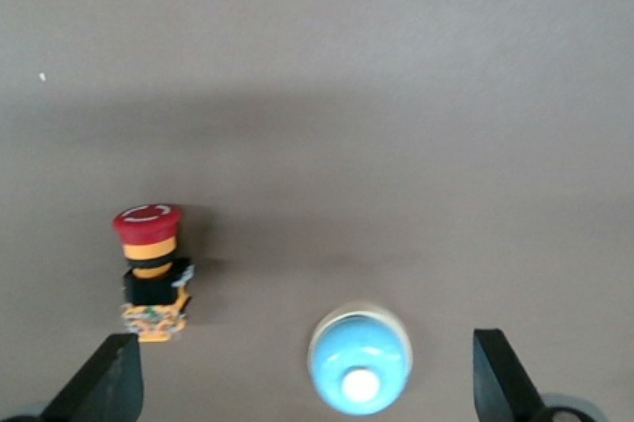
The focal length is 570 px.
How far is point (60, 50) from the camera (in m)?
0.343
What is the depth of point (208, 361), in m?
0.367
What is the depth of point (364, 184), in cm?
35.2
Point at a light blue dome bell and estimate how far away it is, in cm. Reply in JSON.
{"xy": [361, 348], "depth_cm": 33.4}
